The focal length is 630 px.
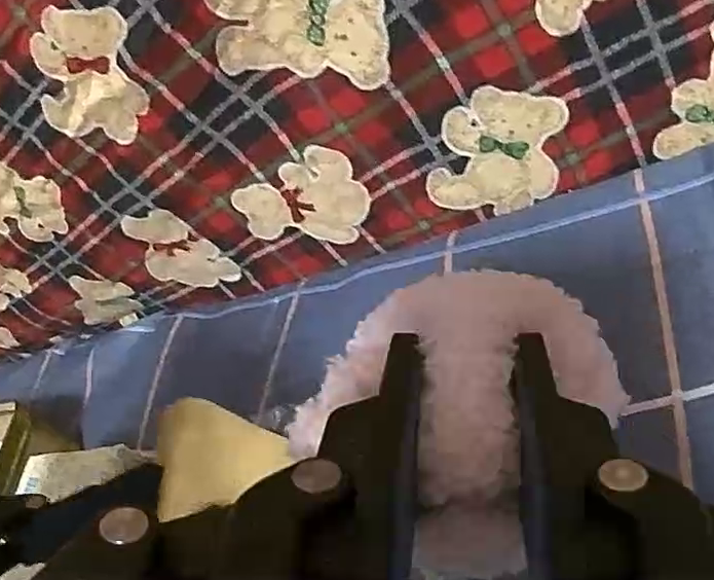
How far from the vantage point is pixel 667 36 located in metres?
0.206

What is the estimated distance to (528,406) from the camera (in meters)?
0.100

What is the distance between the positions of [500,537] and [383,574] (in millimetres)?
40

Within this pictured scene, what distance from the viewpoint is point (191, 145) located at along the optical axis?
28.3 centimetres

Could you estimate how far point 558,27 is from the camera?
215 millimetres

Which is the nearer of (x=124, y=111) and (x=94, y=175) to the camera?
(x=124, y=111)

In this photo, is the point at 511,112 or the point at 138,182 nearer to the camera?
the point at 511,112

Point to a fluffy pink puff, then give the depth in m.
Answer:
(468, 387), 0.113 m

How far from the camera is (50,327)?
434mm

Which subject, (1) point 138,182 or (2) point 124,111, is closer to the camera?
(2) point 124,111

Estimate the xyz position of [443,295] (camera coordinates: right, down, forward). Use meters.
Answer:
(0.018, 0.001, 0.134)

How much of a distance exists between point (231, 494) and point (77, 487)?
0.100 m

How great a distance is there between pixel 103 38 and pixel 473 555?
0.236m

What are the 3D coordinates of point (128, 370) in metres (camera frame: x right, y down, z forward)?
(-0.145, 0.054, 0.383)

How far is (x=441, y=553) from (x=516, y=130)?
0.196 m

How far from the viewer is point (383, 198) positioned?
301 mm

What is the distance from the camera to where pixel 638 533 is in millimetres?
68

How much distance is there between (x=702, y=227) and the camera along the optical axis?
0.704ft
